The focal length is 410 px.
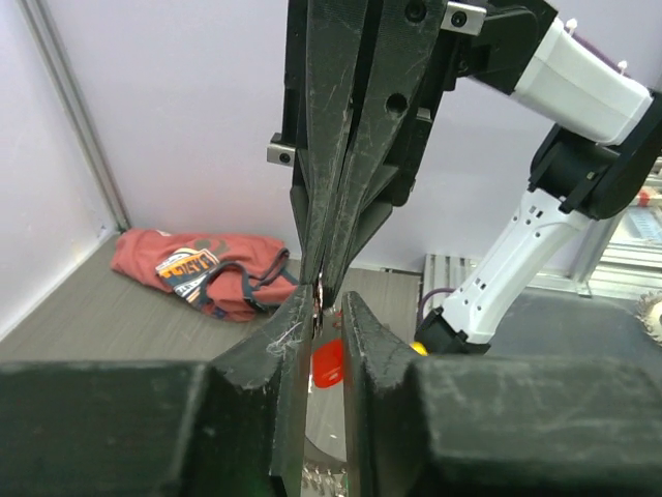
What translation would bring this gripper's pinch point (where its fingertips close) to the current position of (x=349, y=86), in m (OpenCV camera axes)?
(0.009, -0.078, 0.002)

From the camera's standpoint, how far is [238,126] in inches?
29.95

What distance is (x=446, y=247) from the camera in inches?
32.70

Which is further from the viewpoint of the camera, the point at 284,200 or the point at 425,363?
the point at 284,200

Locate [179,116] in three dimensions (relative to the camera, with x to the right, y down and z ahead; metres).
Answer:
(-0.292, -0.257, 0.774)

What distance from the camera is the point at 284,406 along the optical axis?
0.07 meters

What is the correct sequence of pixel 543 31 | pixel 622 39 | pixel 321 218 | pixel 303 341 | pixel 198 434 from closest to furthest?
pixel 198 434
pixel 303 341
pixel 321 218
pixel 543 31
pixel 622 39

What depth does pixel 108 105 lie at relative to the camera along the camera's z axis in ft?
2.60

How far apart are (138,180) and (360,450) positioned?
3.138 ft

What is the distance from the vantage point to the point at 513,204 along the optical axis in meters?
0.74

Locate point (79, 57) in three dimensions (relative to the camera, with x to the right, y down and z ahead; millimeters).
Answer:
(-467, -358, 742)

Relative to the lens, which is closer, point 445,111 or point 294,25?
point 294,25

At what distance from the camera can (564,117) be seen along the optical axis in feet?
1.11

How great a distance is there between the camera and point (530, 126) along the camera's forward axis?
0.65 m

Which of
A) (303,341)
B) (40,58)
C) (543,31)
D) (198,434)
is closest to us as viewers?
(198,434)

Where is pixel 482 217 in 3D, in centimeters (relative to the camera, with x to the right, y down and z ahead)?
(28.9, -6.2, 77.0)

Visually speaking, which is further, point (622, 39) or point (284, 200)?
point (284, 200)

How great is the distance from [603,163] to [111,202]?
3.104 feet

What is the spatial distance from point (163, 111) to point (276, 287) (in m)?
0.40

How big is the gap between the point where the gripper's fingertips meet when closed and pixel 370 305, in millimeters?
608

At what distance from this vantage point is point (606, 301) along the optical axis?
741 mm

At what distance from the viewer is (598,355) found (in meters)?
0.65

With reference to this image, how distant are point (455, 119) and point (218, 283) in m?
0.49

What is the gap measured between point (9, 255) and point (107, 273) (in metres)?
0.16

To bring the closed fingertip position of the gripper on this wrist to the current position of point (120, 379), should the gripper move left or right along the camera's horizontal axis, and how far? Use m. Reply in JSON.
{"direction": "left", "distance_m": 0.016}

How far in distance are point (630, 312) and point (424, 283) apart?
1.199 feet

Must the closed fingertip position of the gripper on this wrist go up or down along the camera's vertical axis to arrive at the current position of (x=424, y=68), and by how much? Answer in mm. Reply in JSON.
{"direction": "up", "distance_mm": 84}
